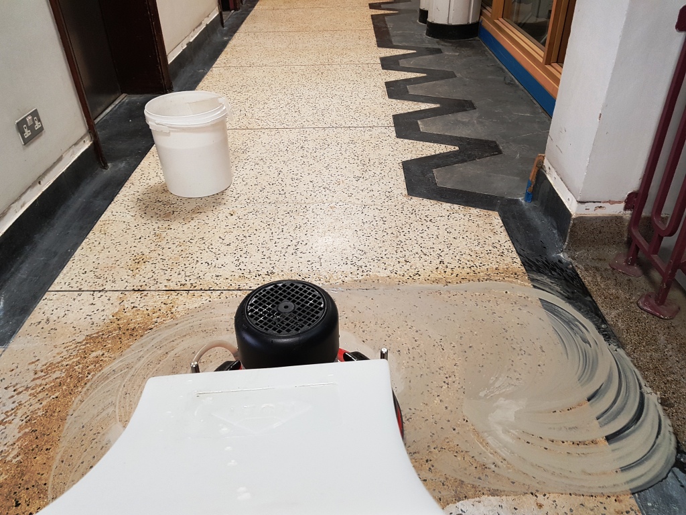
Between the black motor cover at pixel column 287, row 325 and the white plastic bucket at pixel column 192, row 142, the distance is 3.7 feet.
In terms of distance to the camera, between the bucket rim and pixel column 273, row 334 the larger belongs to the bucket rim.
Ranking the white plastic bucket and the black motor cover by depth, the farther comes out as the white plastic bucket.
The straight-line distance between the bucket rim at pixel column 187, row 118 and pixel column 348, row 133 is 3.1 feet.
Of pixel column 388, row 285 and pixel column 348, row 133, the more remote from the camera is pixel column 348, row 133.
